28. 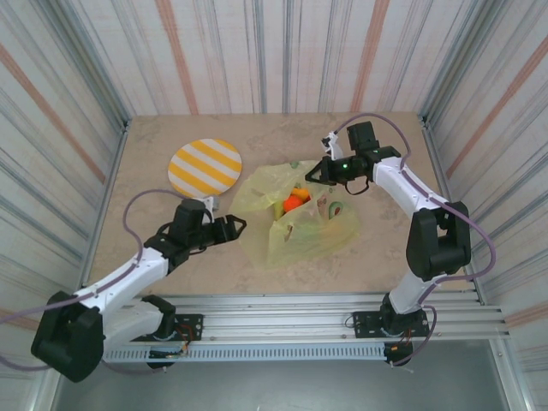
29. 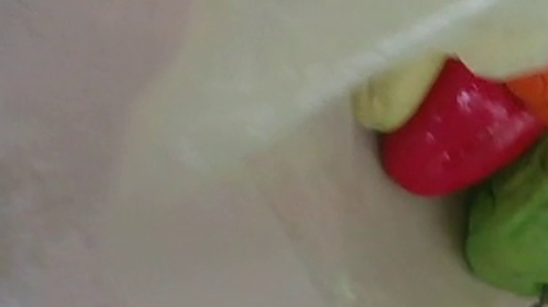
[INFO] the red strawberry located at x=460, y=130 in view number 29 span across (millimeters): 53
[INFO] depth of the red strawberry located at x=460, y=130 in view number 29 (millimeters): 240
